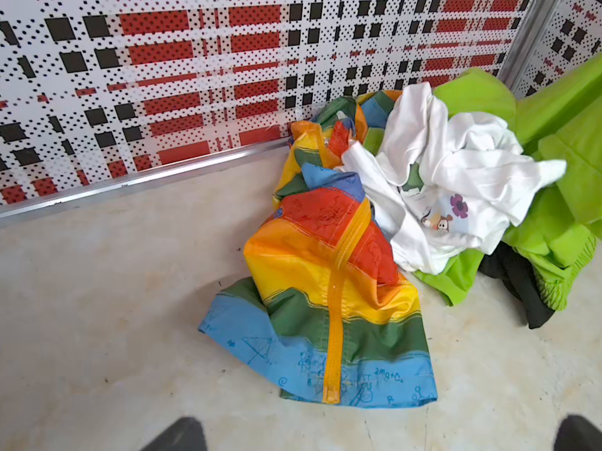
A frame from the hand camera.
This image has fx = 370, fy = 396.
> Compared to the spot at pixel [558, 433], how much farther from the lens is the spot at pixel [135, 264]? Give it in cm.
38.0 centimetres
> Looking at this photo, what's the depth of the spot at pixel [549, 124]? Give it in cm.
37.6 centimetres
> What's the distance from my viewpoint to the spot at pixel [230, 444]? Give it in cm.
35.1 centimetres
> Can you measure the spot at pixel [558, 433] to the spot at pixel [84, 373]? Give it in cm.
41.1 centimetres
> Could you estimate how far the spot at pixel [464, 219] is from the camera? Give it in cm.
37.3 centimetres
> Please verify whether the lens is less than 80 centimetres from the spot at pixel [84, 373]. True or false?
true
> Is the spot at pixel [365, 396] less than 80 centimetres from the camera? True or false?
true
